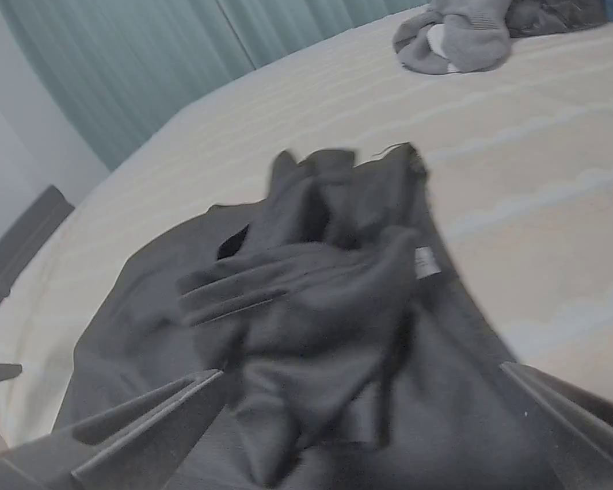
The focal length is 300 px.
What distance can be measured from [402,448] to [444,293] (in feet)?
0.24

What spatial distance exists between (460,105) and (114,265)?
460 millimetres

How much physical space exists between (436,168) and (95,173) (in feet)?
8.98

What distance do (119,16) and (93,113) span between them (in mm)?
812

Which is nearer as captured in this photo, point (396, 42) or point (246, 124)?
point (396, 42)

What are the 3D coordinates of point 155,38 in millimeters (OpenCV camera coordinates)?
(-941, -1193, 1462)

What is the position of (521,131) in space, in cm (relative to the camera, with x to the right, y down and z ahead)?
(16.3, -8.6, 18.2)

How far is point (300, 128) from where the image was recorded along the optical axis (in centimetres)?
38.5

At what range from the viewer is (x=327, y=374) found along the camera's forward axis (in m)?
0.11

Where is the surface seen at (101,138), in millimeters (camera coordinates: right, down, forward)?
(-1660, -804, 2081)

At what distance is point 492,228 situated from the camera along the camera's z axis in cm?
14.6

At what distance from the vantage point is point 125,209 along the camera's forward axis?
0.54 m

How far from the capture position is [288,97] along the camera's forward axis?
1.788 ft

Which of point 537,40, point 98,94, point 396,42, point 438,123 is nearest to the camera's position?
point 438,123

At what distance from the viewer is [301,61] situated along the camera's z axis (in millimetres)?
848

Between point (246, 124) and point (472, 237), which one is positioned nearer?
point (472, 237)

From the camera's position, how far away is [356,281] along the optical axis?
11.6 cm

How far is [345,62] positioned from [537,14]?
1.282 ft

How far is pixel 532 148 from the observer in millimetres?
166

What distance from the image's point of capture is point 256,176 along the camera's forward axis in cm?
34.0

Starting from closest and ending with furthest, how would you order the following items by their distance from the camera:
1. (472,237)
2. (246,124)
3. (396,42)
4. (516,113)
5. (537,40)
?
(472,237) < (516,113) < (537,40) < (396,42) < (246,124)

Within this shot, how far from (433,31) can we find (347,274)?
1.315ft
